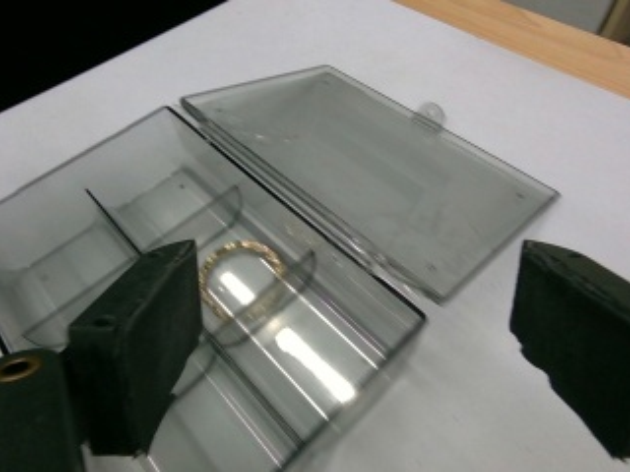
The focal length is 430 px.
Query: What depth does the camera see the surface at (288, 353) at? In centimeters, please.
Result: 19.5
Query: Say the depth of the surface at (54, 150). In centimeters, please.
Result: 28.9
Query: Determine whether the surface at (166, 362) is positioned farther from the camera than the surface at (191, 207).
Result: No
